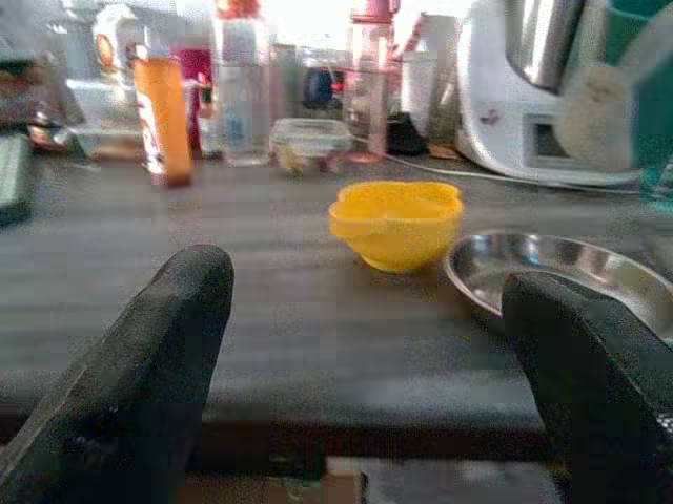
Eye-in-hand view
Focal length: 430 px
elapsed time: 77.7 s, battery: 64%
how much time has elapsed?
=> 77.7 s have elapsed.
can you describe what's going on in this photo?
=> a gripper with two dark fingers is reaching over a grey countertop, with a yellow bowl and a shiny metal dish in front of it. behind them there's a cluttered row of bottles, containers and a white appliance. the picture is a bit blurry, like the camera was moving.
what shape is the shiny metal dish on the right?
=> it's round and shallow with a raised rim.
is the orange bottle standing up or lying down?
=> it's standing upright.
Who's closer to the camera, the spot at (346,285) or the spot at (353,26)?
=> the spot at (346,285)
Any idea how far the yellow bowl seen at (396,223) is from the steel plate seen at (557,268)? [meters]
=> about 0.149 meters
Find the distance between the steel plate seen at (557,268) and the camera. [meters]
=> about 0.353 meters
